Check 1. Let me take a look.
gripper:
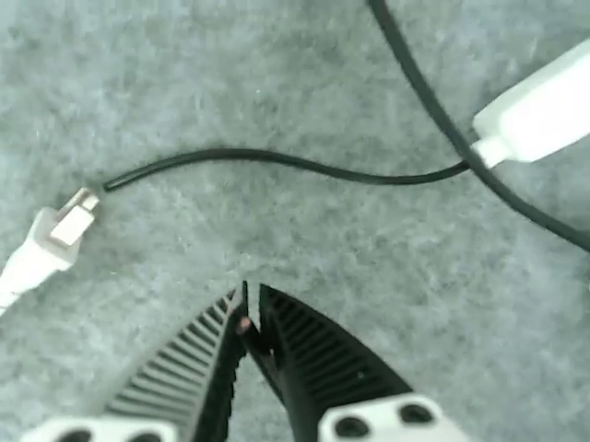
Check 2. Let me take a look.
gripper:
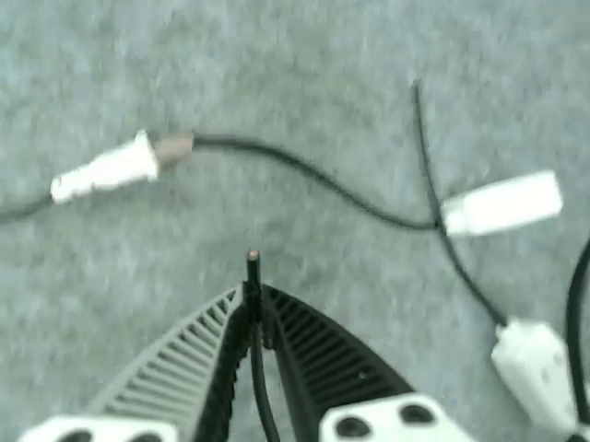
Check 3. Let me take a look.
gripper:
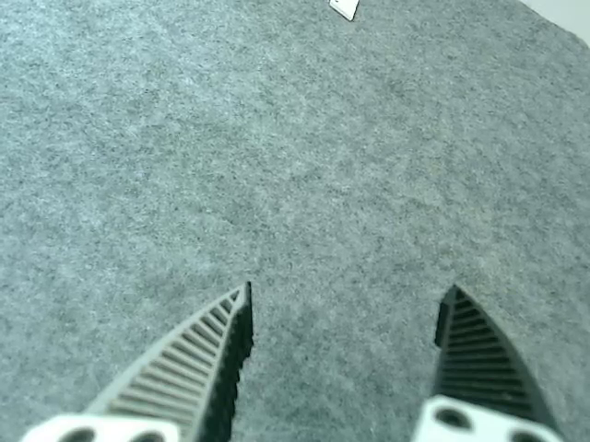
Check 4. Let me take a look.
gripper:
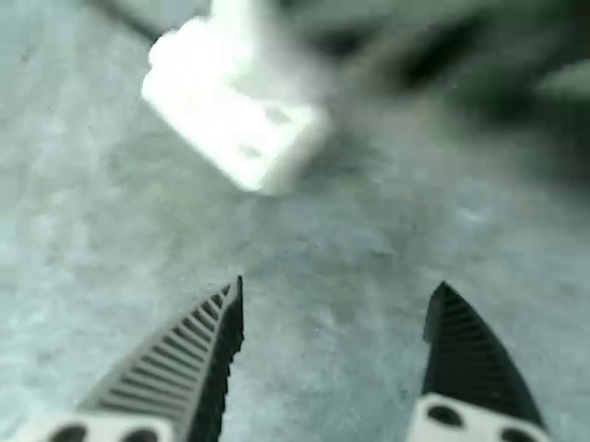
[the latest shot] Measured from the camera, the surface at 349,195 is 0.114 m away.
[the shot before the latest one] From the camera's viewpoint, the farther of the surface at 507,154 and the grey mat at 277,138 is the surface at 507,154.
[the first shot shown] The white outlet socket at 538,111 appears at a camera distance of 0.118 m.
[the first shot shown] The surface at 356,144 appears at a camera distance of 0.120 m.
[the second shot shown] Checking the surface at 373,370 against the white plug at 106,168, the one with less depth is the surface at 373,370.
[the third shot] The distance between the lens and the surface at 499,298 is 0.195 m.
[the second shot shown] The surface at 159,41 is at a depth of 0.148 m.
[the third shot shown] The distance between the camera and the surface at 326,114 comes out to 0.204 m.
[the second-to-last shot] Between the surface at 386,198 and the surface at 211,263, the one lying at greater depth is the surface at 386,198.
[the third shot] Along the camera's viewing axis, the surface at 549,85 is 0.252 m out.
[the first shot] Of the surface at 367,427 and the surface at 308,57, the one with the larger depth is the surface at 308,57.
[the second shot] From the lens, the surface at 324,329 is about 0.100 m away.
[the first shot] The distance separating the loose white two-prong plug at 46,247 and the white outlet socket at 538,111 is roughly 0.143 m.
